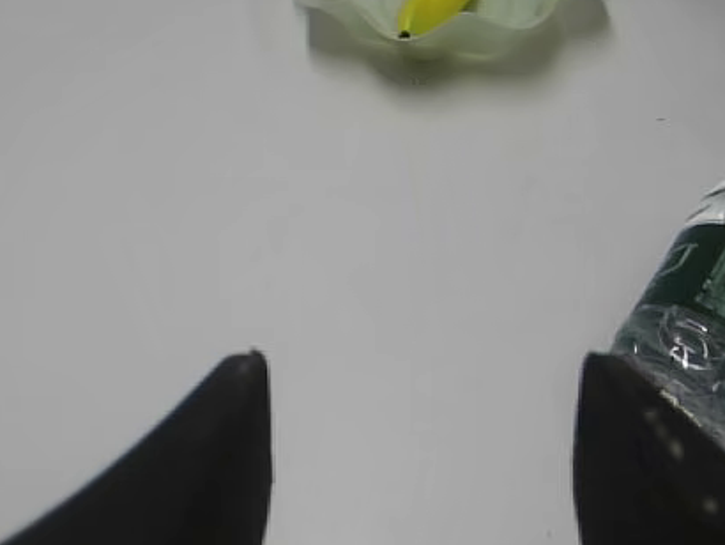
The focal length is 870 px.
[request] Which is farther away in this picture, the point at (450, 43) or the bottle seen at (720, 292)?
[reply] the point at (450, 43)
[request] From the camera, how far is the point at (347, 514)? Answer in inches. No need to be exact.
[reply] 15 in
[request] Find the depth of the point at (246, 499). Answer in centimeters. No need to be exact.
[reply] 11 cm
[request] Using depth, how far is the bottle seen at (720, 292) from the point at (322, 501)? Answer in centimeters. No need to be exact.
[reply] 19 cm
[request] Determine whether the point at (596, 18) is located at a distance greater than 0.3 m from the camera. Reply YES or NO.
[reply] YES
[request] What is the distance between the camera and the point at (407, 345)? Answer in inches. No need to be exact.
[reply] 16 in
